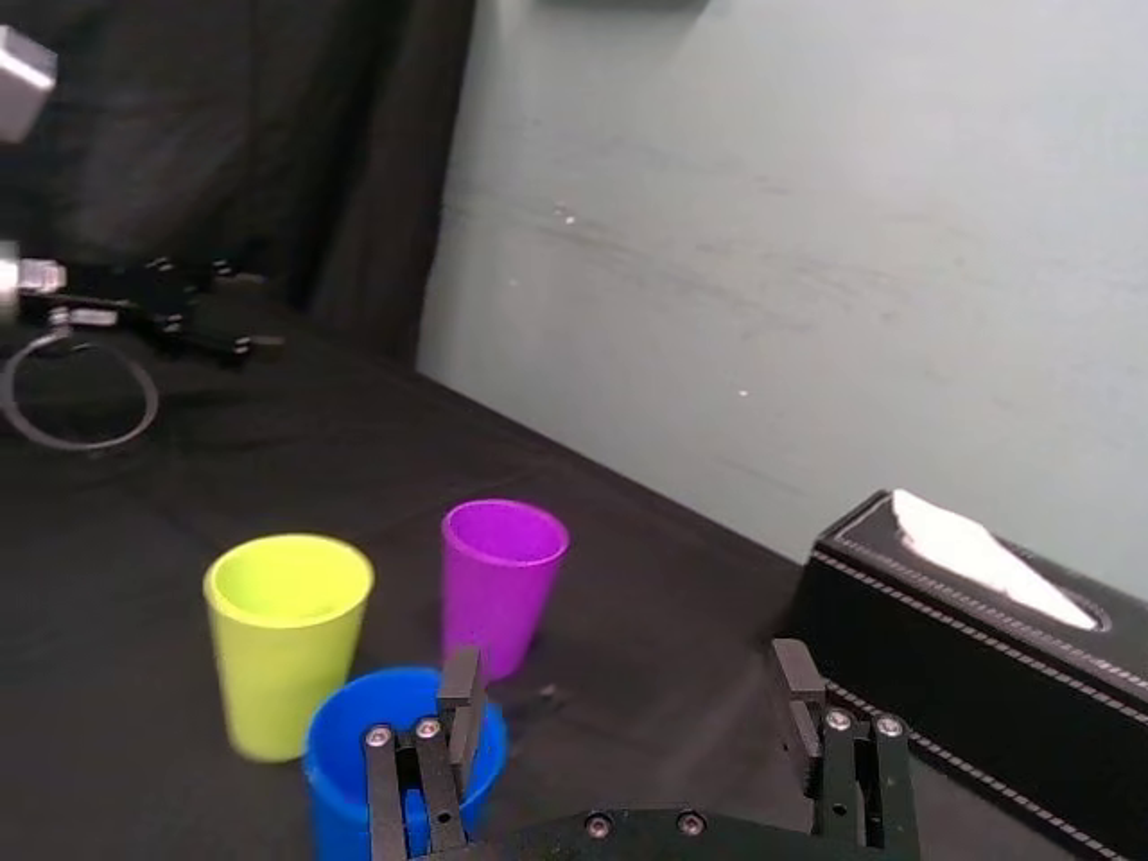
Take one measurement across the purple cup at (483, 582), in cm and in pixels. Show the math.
Actual span ~ 5.7 cm
Endpoints: (443, 566), (543, 606)
Span in the image = sqrt((543 - 443)**2 + (606 - 566)**2) = 108 px
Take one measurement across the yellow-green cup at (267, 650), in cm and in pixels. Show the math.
Actual span ~ 5.6 cm
Endpoints: (216, 659), (359, 635)
Span in the image = sqrt((359 - 216)**2 + (659 - 635)**2) = 145 px
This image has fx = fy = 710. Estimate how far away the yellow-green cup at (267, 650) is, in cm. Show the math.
Depth = focal length * actual span / span in the image = 710 * 5.6 / 145 = 27.4 cm
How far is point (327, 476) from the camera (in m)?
0.546
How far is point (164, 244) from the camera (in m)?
0.854
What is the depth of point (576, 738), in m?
0.353
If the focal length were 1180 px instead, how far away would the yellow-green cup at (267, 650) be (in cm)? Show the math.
Depth = focal length * actual span / span in the image = 1180 * 5.6 / 145 = 45.6 cm
